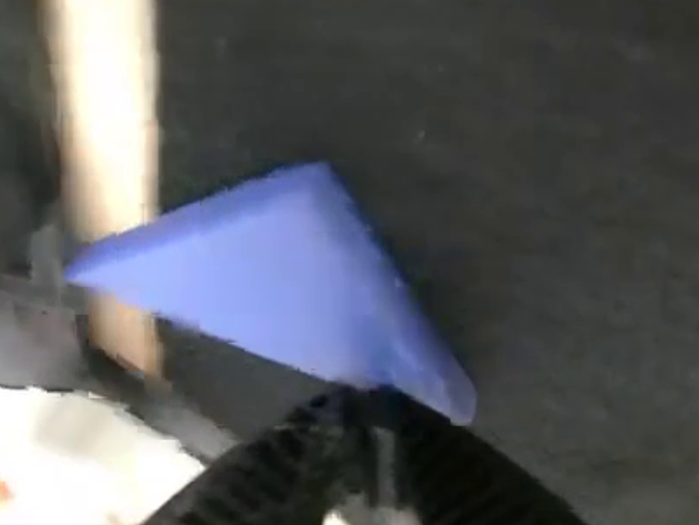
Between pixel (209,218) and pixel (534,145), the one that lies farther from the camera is pixel (209,218).
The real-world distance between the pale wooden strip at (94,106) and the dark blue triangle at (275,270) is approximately 32 mm.
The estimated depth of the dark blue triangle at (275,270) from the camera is 111 mm.
